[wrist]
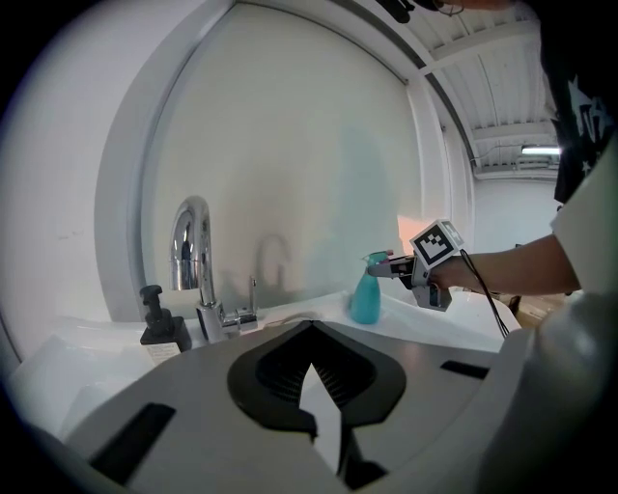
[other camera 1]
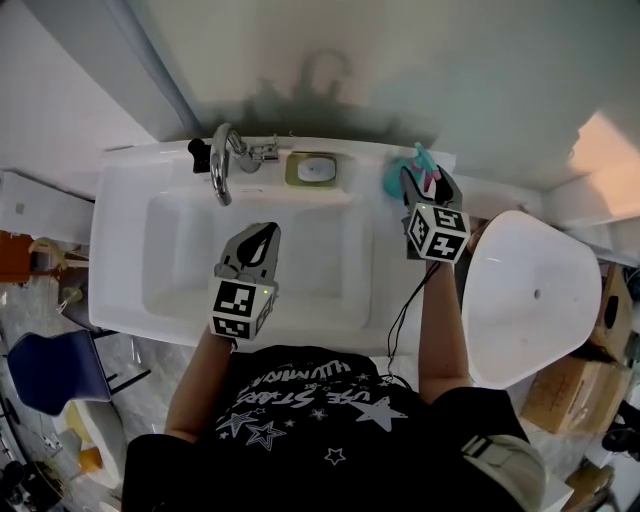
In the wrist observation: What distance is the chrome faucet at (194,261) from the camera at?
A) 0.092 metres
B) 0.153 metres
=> A) 0.092 metres
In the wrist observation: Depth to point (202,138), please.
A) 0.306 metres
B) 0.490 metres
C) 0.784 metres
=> A) 0.306 metres
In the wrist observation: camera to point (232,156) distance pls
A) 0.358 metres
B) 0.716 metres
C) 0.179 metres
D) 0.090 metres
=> A) 0.358 metres
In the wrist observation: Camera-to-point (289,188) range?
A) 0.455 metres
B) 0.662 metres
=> A) 0.455 metres
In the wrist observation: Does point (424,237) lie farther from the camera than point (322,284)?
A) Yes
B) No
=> B) No
